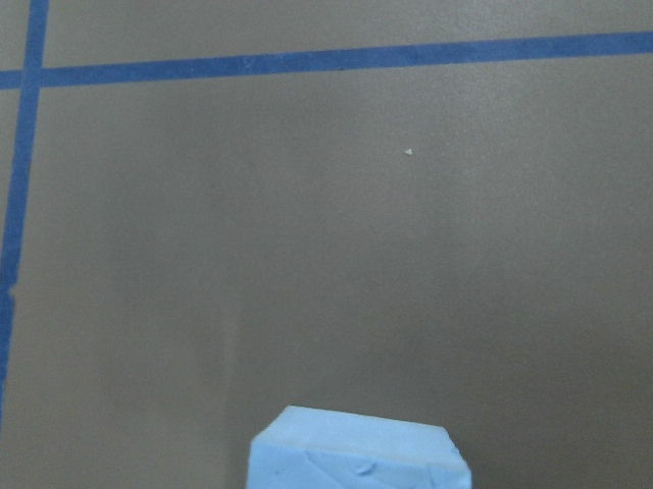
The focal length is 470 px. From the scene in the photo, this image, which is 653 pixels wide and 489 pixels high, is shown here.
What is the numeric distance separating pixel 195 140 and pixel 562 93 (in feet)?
0.528

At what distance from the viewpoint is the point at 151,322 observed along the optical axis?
0.204 m

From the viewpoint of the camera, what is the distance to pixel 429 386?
0.610 feet

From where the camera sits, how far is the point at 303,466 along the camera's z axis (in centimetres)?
12.9

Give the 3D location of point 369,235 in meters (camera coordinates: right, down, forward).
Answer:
(0.018, -0.003, 0.198)

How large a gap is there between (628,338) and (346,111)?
0.478ft

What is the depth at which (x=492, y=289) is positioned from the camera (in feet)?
0.620

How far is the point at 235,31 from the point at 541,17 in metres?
0.137

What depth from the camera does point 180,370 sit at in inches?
7.83

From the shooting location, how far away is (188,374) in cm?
19.8

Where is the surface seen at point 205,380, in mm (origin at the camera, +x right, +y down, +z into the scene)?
(-51, 58, 197)

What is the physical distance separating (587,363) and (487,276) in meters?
0.049

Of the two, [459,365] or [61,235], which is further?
[61,235]

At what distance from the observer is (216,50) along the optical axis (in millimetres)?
220

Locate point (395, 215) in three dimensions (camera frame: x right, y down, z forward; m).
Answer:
(0.029, -0.011, 0.198)

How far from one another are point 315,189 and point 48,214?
125mm

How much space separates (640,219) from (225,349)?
0.577 feet

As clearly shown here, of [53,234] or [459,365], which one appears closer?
[459,365]

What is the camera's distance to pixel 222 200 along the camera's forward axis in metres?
0.208

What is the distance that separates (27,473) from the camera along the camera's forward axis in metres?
0.200

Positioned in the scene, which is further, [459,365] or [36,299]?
[36,299]
